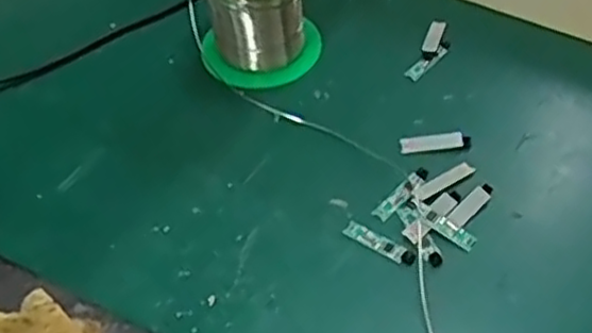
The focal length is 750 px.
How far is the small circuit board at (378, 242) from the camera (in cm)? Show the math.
Endpoints: (345, 227), (413, 261)
Physical size ≈ 3.5 cm
Size in pixels = √((413 - 345)² + (261 - 227)²) = 76 px
Depth = focal length · physical size / size in pixels = 750 · 3.5 / 76 = 34.5 cm
